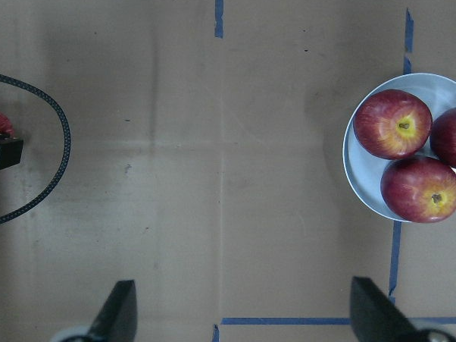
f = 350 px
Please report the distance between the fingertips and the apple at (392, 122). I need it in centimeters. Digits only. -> 29.6
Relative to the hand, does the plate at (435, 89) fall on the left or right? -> right
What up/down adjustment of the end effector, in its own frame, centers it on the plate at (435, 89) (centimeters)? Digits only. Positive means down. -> -11.7
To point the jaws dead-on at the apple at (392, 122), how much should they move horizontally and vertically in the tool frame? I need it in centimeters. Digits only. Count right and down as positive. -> [17.6, -7.6]
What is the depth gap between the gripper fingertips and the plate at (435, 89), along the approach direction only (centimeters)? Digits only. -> 28.8
